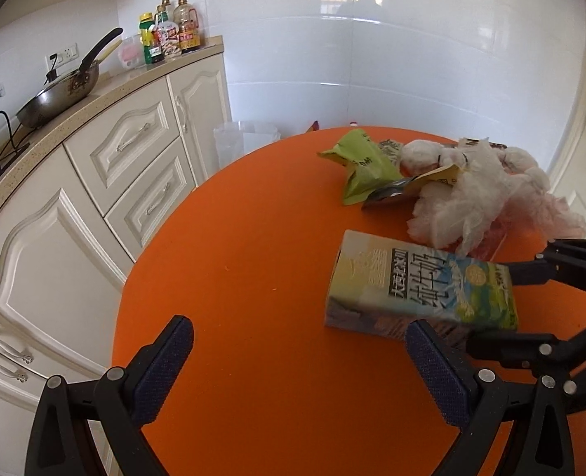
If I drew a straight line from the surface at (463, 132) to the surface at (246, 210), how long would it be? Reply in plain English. As the crow flies, the surface at (463, 132) to the surface at (246, 210) is 1.154 metres.
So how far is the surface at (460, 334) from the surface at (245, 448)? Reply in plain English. The 3D distance between the surface at (460, 334) and the surface at (245, 448) comes to 0.175 metres.
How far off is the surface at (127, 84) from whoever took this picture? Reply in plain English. The distance between the camera and the surface at (127, 84) comes out to 0.500 metres.
